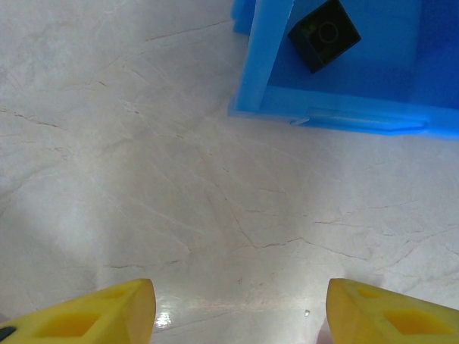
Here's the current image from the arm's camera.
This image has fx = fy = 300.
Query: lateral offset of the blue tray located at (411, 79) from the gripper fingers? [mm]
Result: Right: 129 mm
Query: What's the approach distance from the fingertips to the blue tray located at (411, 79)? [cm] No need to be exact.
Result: 16 cm
